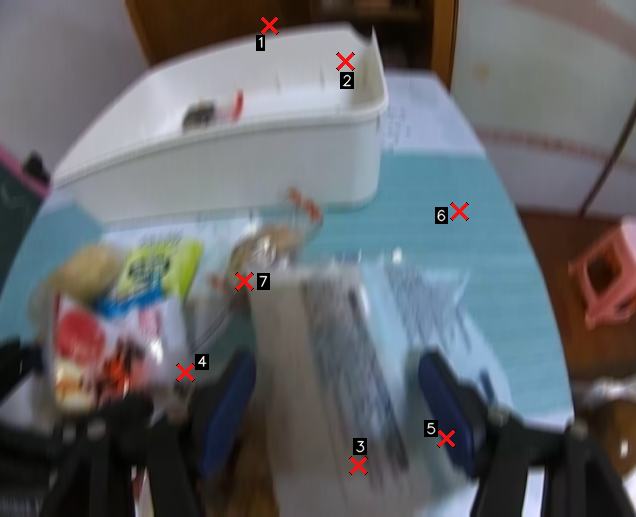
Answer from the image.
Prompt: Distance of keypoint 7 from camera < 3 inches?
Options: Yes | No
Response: No

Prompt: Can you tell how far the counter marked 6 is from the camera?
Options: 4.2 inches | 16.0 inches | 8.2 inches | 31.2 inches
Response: 8.2 inches

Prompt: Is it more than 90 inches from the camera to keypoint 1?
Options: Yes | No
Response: No

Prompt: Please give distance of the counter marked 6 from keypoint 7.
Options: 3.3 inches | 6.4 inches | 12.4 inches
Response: 6.4 inches

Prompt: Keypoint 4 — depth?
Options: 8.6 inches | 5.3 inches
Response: 5.3 inches

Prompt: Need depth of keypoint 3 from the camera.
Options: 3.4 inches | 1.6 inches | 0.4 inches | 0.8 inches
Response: 3.4 inches

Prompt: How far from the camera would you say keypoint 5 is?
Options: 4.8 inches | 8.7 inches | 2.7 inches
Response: 2.7 inches

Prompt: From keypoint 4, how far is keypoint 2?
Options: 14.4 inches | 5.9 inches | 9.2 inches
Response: 14.4 inches

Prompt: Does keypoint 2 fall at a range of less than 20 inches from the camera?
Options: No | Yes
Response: Yes

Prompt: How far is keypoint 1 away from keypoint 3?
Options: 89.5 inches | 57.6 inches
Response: 57.6 inches

